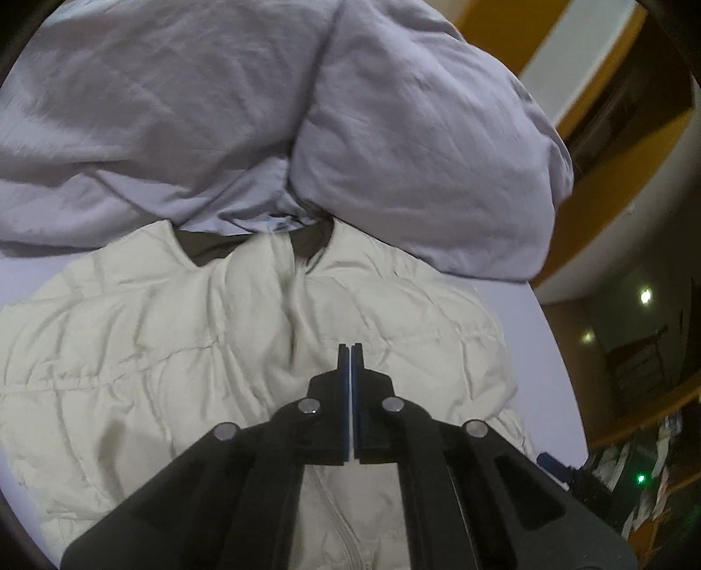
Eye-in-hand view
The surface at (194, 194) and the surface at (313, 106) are 0.164 meters apart.
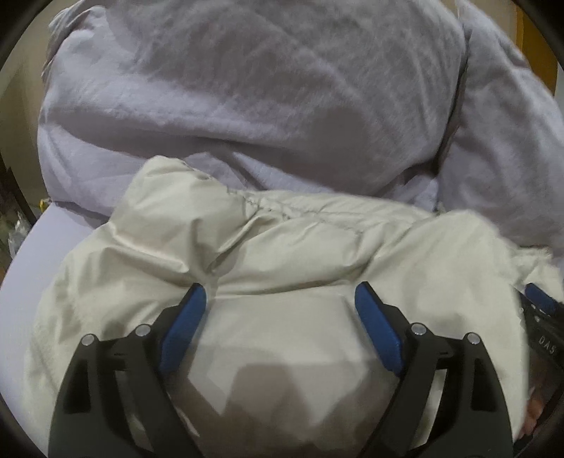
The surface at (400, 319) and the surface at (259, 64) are 0.165 meters apart.
